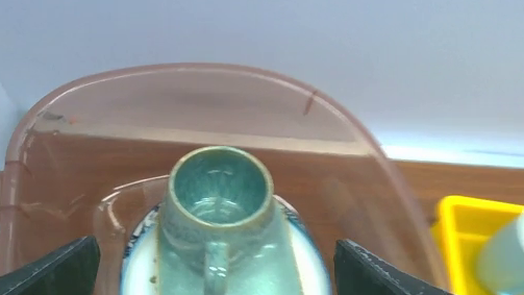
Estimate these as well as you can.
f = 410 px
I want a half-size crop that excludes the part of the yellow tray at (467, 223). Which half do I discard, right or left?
Right.
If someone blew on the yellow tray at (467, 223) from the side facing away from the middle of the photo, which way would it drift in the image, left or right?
Left.
